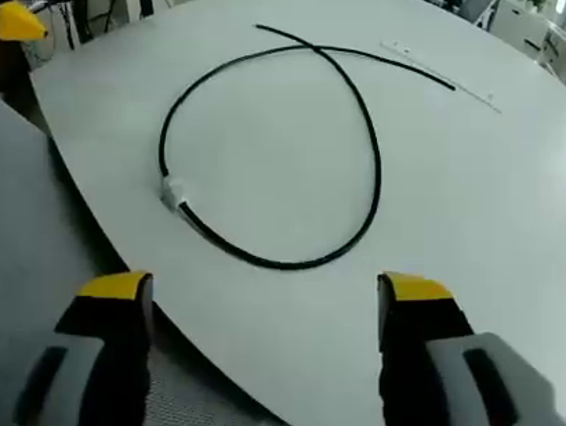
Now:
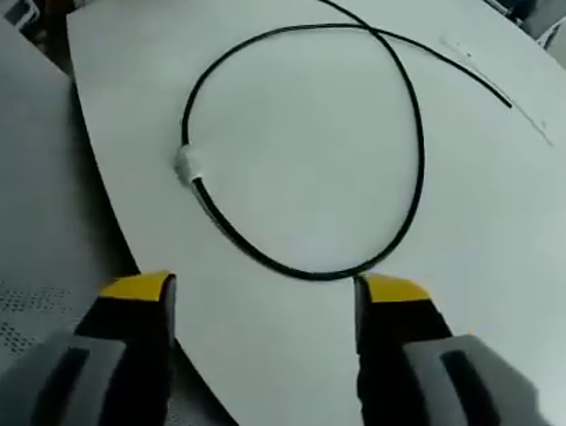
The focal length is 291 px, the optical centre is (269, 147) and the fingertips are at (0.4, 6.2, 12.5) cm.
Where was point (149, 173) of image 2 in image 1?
[139, 206]
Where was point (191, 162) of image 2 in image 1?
[174, 190]
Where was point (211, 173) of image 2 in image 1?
[194, 197]
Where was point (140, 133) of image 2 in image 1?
[122, 173]
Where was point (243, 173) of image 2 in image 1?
[221, 192]
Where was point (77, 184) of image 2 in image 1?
[73, 229]
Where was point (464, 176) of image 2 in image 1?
[419, 160]
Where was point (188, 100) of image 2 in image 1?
[160, 136]
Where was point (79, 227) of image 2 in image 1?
[78, 268]
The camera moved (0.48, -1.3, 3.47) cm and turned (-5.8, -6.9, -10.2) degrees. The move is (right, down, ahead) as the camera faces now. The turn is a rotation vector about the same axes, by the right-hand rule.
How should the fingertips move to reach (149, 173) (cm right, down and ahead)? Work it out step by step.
Match in image 1: (139, 206)
Lens distortion: too large to triangulate
Depth ~ 24.6 cm
Right of the camera ~ -10.8 cm
Down from the camera ~ 2.4 cm
From the fingertips = (right, down, depth) - fingertips = (-10.8, 2.4, 24.6) - (0.4, 6.2, 12.5) = (-11.2, -3.8, 12.1) cm
Between the fingers? no
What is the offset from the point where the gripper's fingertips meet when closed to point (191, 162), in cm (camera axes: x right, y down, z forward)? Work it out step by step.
Match in image 1: (174, 190)
Lens distortion: too large to triangulate
Depth ~ 23.8 cm
Right of the camera ~ -6.6 cm
Down from the camera ~ 1.3 cm
From the fingertips = (right, down, depth) - fingertips = (-6.6, 1.3, 23.8) - (0.4, 6.2, 12.5) = (-7.0, -4.9, 11.3) cm
Between the fingers? no
